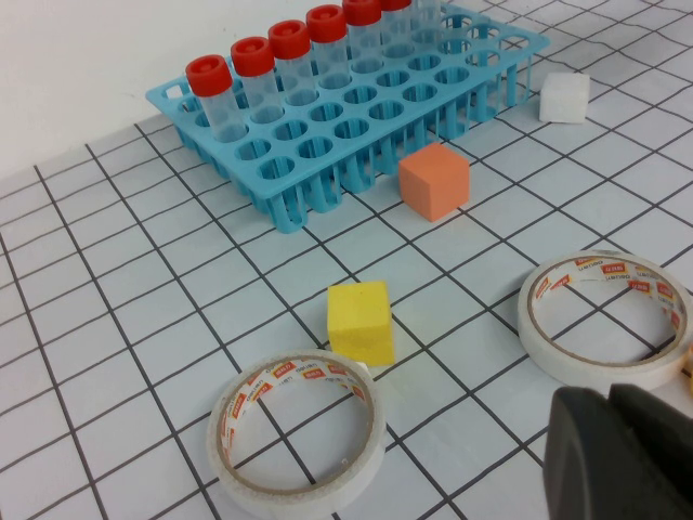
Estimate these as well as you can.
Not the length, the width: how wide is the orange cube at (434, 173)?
5.4 cm

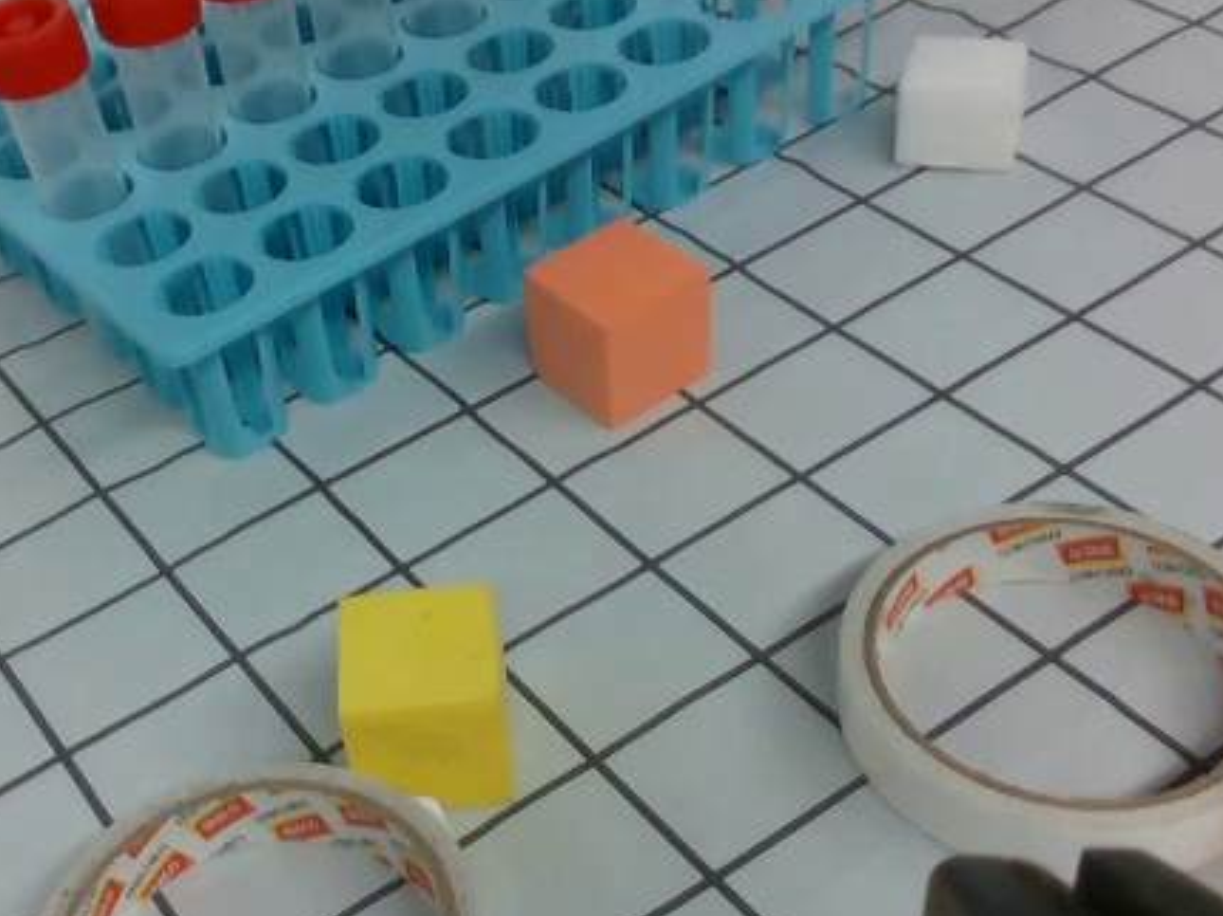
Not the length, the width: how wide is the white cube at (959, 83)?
3.5 cm

